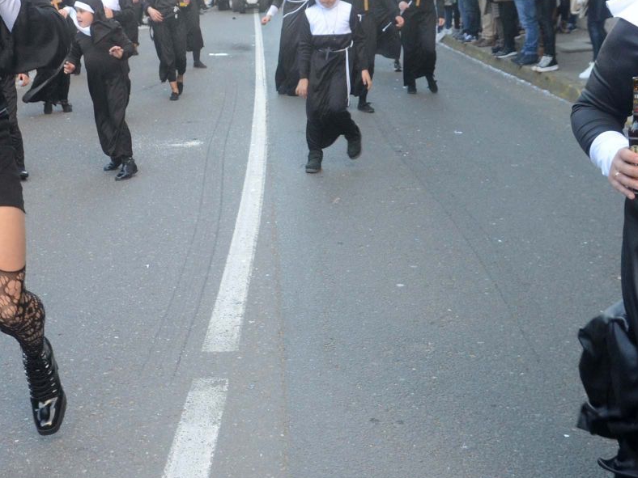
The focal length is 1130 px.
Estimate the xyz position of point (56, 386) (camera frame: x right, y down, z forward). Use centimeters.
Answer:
(-96, 54, 409)

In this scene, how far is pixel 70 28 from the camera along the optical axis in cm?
372

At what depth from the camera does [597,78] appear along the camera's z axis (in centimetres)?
321

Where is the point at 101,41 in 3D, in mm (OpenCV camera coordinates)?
(-1855, -1685, 9492)

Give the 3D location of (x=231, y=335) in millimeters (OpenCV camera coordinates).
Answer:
(-408, 443, 5214)

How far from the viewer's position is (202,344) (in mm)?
5104

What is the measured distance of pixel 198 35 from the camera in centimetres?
1712

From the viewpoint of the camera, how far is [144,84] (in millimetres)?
15641

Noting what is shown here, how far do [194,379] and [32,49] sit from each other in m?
1.68

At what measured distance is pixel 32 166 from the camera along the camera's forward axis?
9661 millimetres

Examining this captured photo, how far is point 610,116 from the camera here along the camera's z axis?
3.21 meters

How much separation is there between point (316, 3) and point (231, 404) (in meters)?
5.59

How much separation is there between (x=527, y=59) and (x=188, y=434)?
11.7 meters

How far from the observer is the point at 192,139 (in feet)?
35.1

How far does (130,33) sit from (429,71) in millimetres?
3608

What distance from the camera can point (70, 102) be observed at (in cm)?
1341
